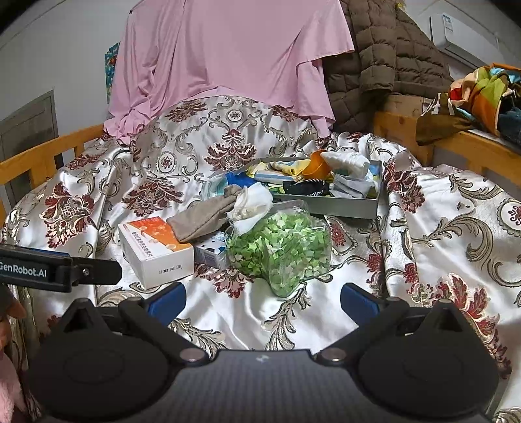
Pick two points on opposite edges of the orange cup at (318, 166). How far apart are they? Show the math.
True size: about 5.0 cm
Opposite edges: (310, 162), (330, 172)
Size in the image = sqrt((330 - 310)^2 + (172 - 162)^2) = 22 px
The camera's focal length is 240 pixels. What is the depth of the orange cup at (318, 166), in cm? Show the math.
Distance = focal length * true size / size in the image = 240 * 5.0 / 22 = 54.5 cm
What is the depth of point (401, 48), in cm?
62.0
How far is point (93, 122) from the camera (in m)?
1.101
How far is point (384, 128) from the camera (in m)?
0.700
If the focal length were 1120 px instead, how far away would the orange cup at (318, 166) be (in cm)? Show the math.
Distance = focal length * true size / size in the image = 1120 * 5.0 / 22 = 254.5 cm
